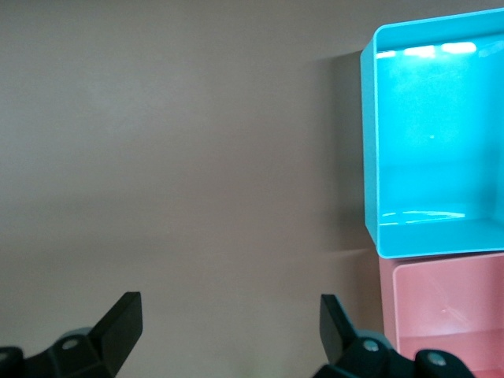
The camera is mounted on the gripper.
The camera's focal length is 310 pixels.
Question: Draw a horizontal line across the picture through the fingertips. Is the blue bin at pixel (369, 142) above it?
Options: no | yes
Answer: yes

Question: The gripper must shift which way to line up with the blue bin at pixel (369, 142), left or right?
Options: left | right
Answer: right

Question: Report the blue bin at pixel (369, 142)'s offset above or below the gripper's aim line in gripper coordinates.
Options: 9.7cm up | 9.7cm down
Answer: 9.7cm up

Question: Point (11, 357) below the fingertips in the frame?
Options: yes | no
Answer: yes

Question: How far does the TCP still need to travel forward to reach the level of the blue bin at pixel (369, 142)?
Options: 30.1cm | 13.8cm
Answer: 30.1cm

